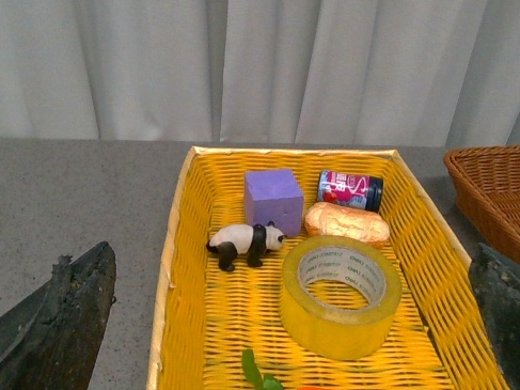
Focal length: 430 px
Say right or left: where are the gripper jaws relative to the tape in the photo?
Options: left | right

left

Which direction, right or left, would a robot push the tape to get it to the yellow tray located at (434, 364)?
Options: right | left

right

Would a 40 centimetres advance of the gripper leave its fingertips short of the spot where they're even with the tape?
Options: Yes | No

No

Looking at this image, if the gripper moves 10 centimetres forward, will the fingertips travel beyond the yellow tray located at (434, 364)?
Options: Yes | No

No

